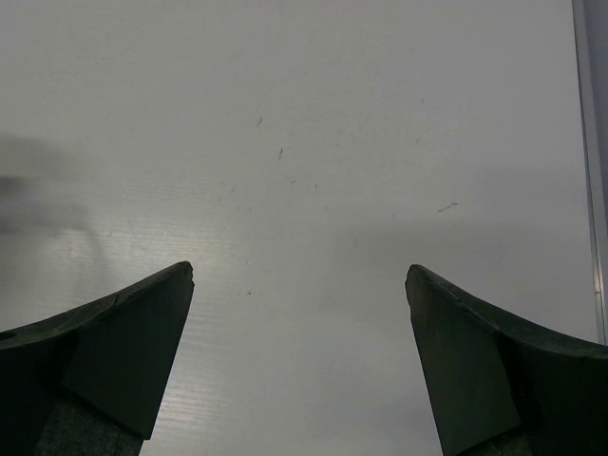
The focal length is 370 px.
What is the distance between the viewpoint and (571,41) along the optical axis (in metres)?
0.349

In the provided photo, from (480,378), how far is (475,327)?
1.1cm

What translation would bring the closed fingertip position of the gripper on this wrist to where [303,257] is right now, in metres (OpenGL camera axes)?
(-0.001, -0.007, -0.157)

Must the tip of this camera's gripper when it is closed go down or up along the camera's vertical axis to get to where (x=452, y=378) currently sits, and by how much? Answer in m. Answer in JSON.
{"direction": "down", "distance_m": 0.023}

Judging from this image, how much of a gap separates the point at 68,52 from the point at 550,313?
48.5 centimetres

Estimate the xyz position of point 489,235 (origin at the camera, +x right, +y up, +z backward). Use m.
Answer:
(0.148, -0.007, -0.310)

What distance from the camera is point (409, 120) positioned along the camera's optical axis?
33.2 centimetres

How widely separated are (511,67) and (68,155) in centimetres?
41.0

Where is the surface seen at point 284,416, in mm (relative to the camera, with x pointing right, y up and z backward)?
(-21, -144, -281)

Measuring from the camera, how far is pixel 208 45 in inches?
13.80

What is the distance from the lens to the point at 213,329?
29.5 centimetres

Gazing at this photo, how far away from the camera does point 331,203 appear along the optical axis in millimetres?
316

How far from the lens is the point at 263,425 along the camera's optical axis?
279 millimetres

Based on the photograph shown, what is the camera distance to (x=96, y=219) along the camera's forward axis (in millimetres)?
314

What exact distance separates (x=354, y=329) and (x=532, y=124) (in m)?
0.240

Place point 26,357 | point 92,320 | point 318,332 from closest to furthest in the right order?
point 26,357, point 92,320, point 318,332

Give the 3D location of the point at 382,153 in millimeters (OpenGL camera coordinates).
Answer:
(62, 64, -326)

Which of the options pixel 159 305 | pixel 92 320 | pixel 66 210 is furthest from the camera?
pixel 66 210

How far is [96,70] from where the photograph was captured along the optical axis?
0.345 metres

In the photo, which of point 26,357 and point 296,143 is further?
point 296,143

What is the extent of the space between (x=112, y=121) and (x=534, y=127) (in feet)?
1.242

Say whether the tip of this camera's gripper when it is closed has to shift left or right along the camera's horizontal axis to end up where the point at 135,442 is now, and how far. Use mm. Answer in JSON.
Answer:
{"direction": "left", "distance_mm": 44}

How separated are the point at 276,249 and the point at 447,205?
149mm

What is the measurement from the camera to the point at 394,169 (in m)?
0.322

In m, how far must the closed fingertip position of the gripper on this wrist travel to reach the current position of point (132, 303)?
0.065

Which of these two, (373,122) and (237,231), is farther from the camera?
(373,122)
